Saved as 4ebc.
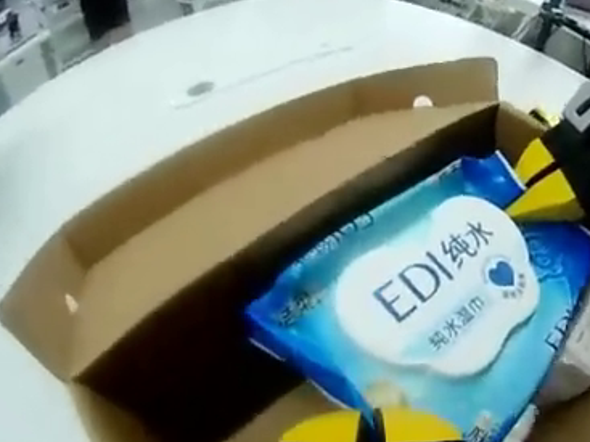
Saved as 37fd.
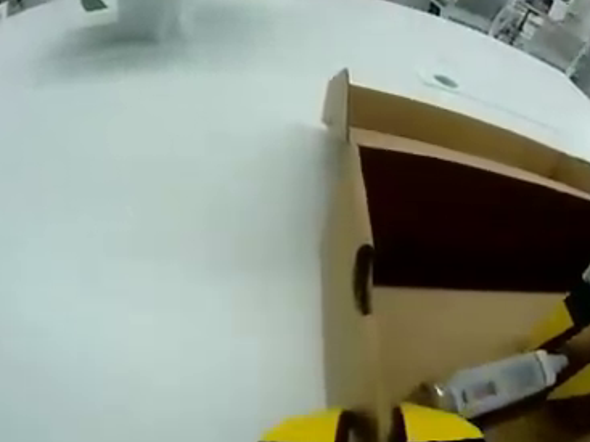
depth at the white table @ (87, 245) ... 21 cm
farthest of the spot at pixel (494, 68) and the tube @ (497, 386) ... the spot at pixel (494, 68)
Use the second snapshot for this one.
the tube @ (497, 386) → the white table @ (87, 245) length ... 28 cm
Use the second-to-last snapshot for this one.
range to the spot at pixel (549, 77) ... 46 cm
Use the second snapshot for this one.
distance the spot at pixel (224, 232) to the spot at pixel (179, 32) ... 42 cm
